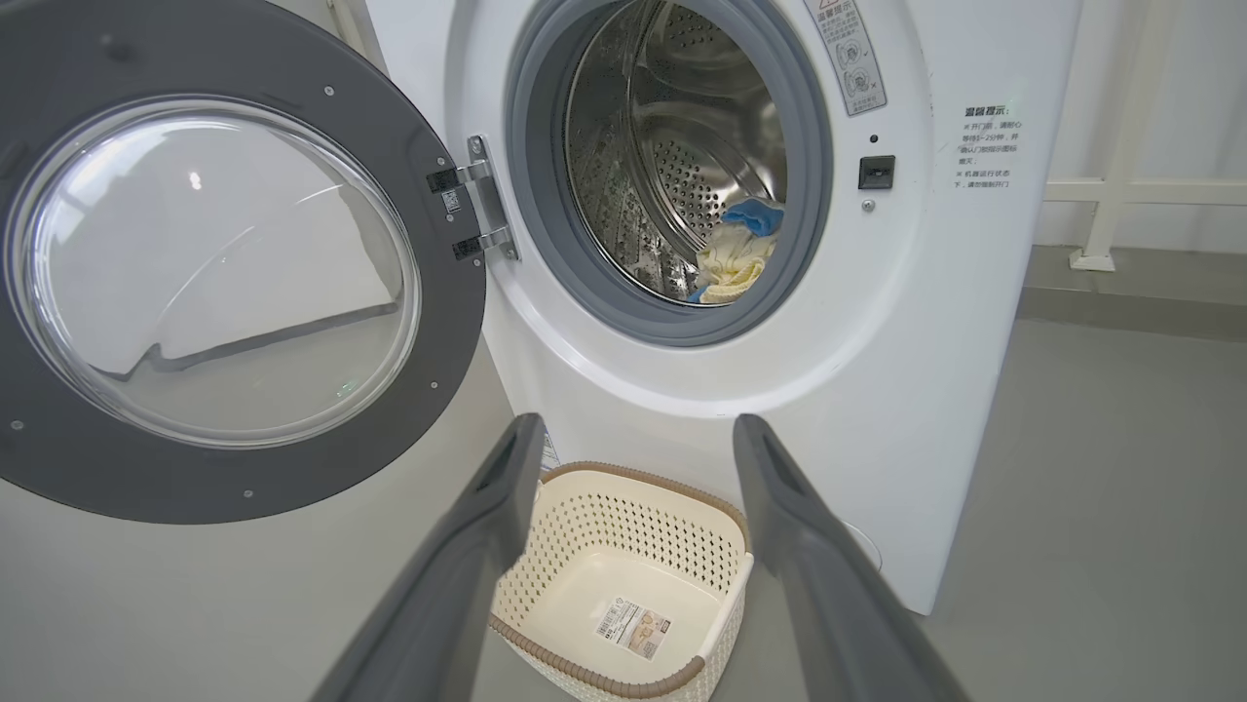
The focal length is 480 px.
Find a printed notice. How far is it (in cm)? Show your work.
Pixel: (634, 625)
Edge pixels: (606, 613), (662, 641)
Apparent size = sqrt((662 - 606)^2 + (641 - 613)^2) = 63 px
True size: about 7.1 cm
Distance = focal length * true size / apparent size = 480 * 7.1 / 63 = 54.1 cm
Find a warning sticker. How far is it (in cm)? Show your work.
Pixel: (989, 144)
Edge pixels: (981, 191), (998, 106)
Apparent size = sqrt((998 - 981)^2 + (191 - 106)^2) = 87 px
True size: about 4.6 cm
Distance = focal length * true size / apparent size = 480 * 4.6 / 87 = 25.4 cm
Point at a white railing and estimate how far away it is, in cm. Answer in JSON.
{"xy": [1114, 191], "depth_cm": 82.6}
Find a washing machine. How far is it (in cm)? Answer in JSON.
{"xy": [292, 215], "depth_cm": 40.5}
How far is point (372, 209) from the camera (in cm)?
44.4
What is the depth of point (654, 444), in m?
0.58
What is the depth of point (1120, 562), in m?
0.51
